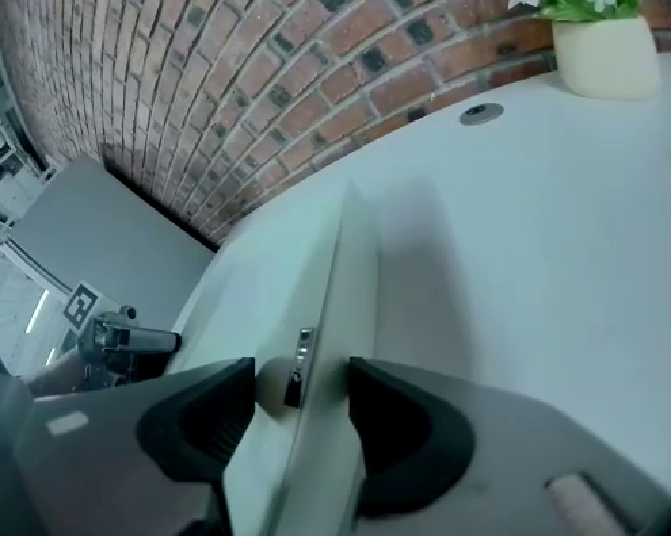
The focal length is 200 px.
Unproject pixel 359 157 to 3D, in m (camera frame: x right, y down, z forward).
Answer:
(0.049, -0.197, 0.345)

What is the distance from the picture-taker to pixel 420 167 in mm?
226

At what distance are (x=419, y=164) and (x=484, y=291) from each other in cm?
17.6

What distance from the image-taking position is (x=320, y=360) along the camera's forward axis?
9.7cm

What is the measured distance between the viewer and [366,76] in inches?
10.31

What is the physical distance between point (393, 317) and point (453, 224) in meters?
0.093

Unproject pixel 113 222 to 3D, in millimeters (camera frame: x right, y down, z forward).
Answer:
(-905, -183, 536)

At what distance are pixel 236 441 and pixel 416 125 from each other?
0.411m

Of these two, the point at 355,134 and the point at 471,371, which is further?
the point at 355,134

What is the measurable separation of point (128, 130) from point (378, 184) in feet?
2.759

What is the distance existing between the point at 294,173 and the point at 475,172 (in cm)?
41.3

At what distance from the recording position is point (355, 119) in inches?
13.18

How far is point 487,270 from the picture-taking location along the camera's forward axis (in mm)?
131

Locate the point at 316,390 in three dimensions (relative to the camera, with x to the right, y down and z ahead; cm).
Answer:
(-0.8, 6.0, 9.3)

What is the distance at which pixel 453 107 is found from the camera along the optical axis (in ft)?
0.800

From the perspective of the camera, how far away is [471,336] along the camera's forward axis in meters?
0.117

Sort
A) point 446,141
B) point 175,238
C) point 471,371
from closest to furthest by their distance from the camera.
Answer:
point 471,371 → point 446,141 → point 175,238

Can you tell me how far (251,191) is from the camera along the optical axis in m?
0.572

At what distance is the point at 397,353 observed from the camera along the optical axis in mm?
139

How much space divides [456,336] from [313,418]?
97 millimetres

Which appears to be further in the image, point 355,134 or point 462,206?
point 355,134

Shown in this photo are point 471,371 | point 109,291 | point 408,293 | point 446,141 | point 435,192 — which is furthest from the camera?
point 109,291

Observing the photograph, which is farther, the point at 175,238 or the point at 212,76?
the point at 175,238
